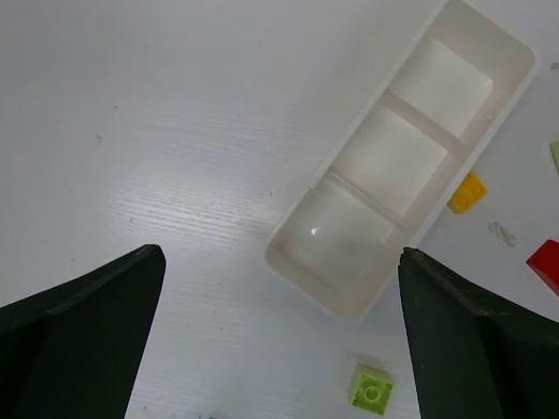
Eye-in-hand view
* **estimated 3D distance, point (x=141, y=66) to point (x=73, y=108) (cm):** 8
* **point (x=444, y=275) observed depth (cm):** 11
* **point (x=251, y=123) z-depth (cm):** 39
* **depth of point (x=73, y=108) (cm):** 40
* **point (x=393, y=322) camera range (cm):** 39
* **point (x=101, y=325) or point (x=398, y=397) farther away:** point (x=398, y=397)
